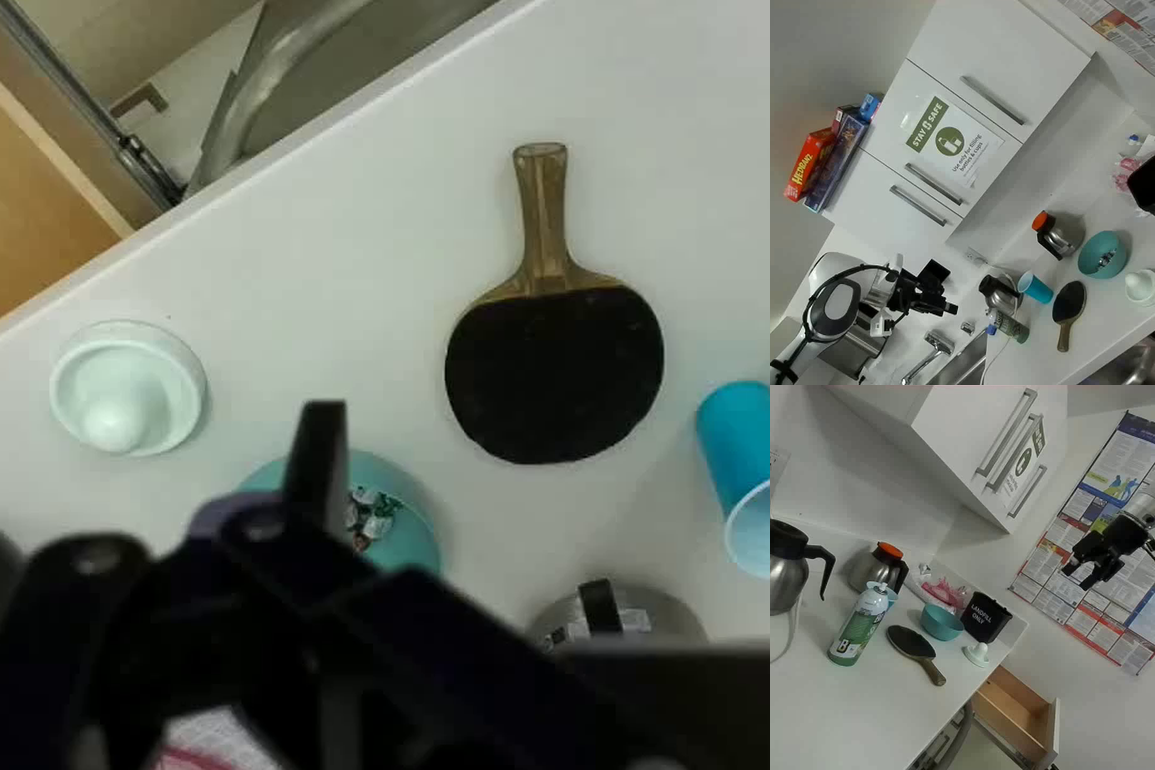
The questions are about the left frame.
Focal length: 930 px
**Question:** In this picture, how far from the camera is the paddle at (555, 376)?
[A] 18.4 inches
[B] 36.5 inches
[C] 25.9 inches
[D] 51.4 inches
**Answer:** [C]

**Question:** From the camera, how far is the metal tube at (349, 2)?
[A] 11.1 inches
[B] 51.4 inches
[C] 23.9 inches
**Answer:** [C]

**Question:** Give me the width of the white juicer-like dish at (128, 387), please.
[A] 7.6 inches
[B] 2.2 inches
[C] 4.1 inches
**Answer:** [C]

